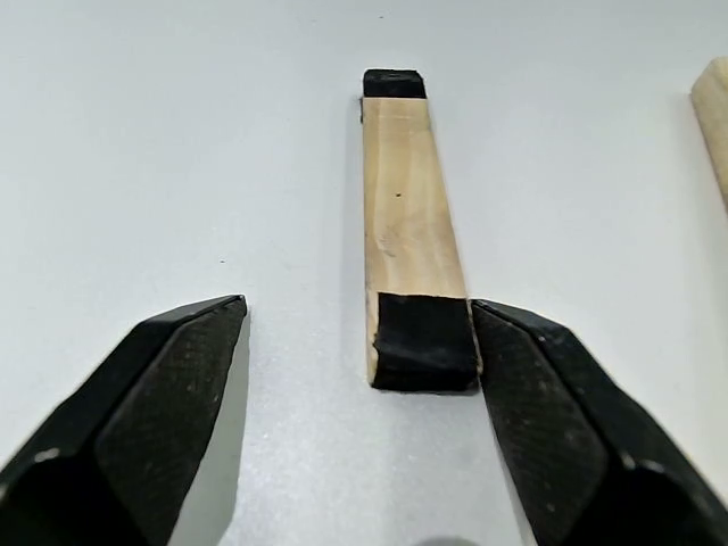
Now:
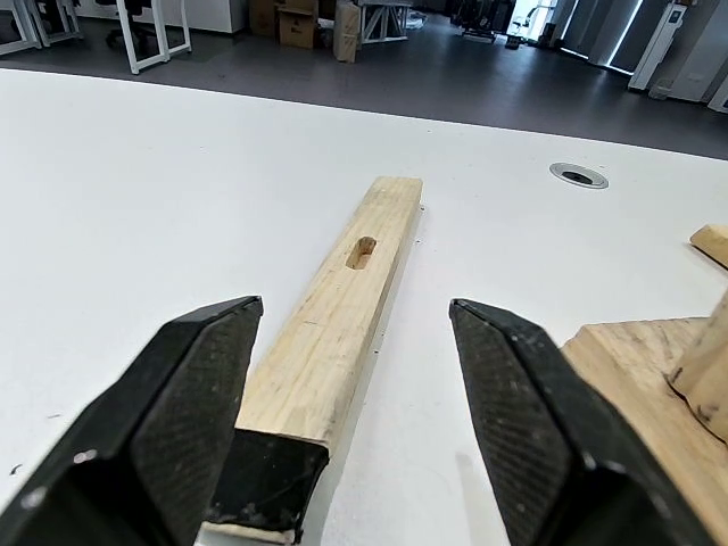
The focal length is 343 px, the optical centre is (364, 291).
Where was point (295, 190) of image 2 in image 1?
[551, 79]
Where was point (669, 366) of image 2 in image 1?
out of view
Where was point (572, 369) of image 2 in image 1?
on the gripper
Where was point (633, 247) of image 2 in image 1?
out of view
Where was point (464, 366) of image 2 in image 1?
on the gripper
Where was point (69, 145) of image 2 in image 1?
[199, 17]
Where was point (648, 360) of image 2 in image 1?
out of view
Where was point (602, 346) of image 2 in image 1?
out of view
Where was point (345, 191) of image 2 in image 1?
[627, 80]
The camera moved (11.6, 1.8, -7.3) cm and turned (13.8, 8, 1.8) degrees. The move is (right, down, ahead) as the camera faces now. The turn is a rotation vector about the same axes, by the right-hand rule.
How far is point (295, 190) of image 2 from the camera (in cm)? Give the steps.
Same point in image 1: (551, 79)
Lens distortion: small
With the camera's turn undone = (551, 79) rotated by (-13.8, -8, -1.8) degrees = (473, 184)
Shift in x = 473 - 295 = 178 px
Pixels from centre = 473 - 364 = 109 px
Depth = (focal length · move right - pixels from centre · move ahead) / shift = (343 · 11.6 - 109 · (-7.3)) / 178 = (3978.8 - (-795.7)) / 178 = 4774.5 / 178 = 26.8 cm
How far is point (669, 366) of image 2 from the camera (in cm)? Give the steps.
Same point in image 1: out of view, so can't triangulate
Depth by eye ≈ 14.4 cm
